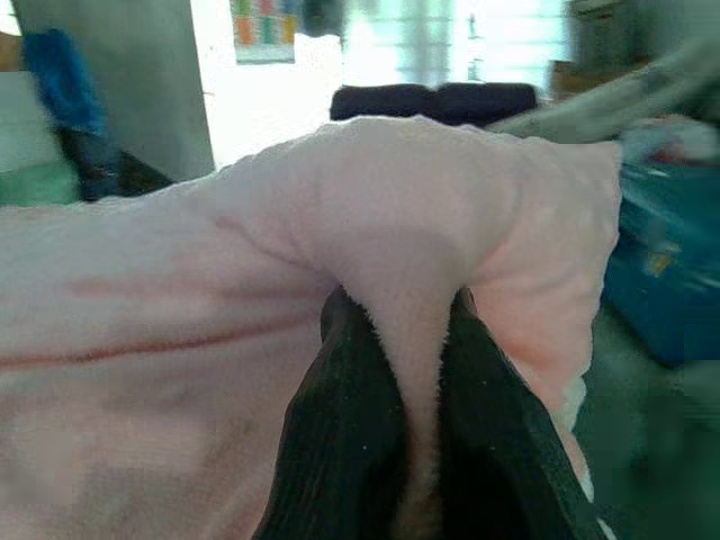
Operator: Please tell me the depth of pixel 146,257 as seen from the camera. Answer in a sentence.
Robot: Pixel 146,257 has a depth from the camera of 4.6 in.
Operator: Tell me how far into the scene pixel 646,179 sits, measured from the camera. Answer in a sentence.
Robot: The camera is separated from pixel 646,179 by 38.4 in.
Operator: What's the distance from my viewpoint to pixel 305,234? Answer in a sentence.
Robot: The camera depth at pixel 305,234 is 3.7 in.
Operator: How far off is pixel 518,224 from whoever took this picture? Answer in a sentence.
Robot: The distance from the camera to pixel 518,224 is 4.1 in.
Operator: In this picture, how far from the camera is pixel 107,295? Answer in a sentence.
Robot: From the viewpoint of this photo, pixel 107,295 is 4.5 in away.
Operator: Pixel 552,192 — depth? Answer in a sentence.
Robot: From the viewpoint of this photo, pixel 552,192 is 4.6 in away.
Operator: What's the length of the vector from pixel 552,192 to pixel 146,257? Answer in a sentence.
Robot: The actual distance between pixel 552,192 and pixel 146,257 is close to 4.1 in.
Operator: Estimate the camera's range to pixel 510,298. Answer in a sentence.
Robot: The z-distance from the camera to pixel 510,298 is 4.4 in.
